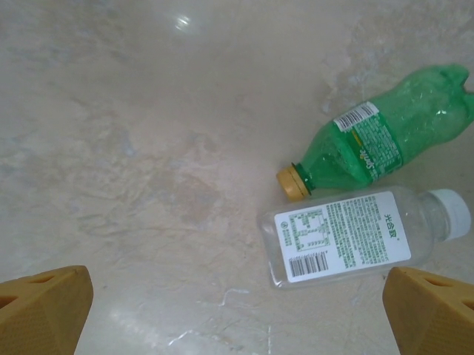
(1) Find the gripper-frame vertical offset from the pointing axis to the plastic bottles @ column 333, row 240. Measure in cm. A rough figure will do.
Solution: Down 7 centimeters
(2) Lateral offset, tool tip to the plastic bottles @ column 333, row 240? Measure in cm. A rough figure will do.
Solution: Right 7 centimeters
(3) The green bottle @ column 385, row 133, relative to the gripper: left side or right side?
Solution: Right
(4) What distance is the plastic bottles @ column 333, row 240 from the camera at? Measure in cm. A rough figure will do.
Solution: 22 centimeters
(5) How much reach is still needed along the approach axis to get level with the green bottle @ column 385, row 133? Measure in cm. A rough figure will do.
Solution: 14 centimeters
